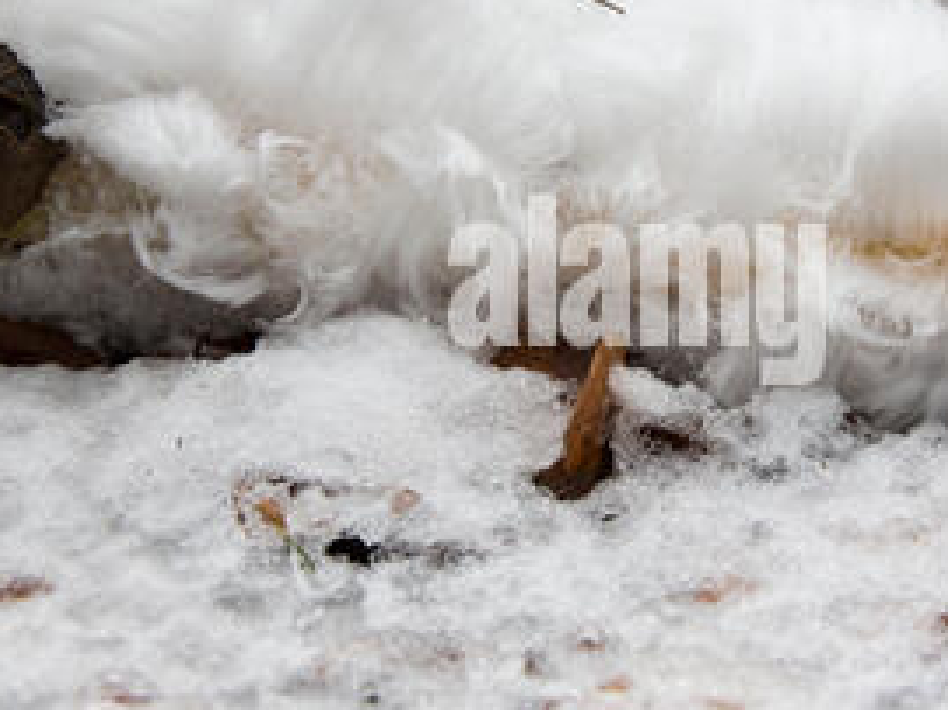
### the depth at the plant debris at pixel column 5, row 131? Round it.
In this image, the depth of the plant debris at pixel column 5, row 131 is roughly 29 centimeters.

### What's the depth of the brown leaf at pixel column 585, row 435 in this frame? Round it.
From where the picture was taken, the brown leaf at pixel column 585, row 435 is about 28 centimeters away.

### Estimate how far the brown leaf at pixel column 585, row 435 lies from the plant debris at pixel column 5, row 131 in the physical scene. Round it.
From the plant debris at pixel column 5, row 131 to the brown leaf at pixel column 585, row 435 it is 12 centimeters.

